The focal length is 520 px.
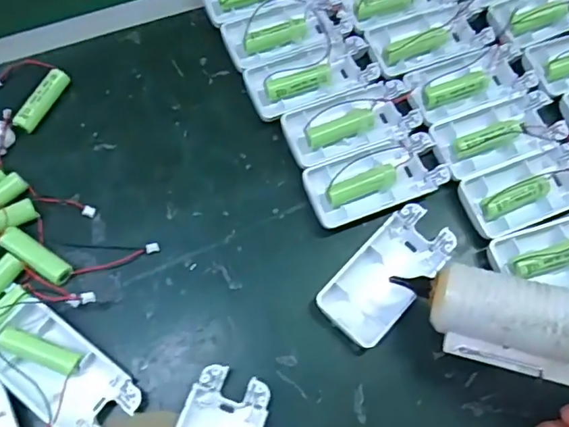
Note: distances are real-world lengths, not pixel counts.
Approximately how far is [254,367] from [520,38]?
31.6cm

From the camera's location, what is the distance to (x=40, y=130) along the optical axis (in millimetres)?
371

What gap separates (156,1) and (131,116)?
0.340 feet

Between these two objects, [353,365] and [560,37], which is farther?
[560,37]

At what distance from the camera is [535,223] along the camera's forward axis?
0.349m

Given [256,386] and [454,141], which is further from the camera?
[454,141]

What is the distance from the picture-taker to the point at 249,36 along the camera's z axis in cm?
38.9

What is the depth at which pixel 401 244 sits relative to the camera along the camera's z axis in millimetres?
350

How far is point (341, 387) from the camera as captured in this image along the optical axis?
318 millimetres

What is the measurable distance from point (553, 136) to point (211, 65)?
25.4 centimetres

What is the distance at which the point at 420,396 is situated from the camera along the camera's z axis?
0.319 meters

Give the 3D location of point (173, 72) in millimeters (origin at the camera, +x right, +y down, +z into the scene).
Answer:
(-84, -106, 394)

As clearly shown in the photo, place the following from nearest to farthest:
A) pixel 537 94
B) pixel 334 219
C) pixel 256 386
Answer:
pixel 256 386
pixel 334 219
pixel 537 94

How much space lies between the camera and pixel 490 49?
0.402 m

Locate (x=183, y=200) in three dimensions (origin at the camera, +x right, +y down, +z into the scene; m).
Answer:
(-0.069, -0.009, 0.358)

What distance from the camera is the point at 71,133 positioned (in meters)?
0.371

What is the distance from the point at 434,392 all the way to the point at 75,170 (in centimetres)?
27.6

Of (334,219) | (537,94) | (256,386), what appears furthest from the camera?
(537,94)

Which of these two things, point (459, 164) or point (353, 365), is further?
point (459, 164)

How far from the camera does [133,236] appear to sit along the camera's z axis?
1.139 feet

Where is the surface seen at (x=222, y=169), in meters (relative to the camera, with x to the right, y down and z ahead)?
(-0.044, -0.031, 0.367)

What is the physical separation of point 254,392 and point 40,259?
0.157 metres

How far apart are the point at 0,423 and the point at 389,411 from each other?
23.1 cm
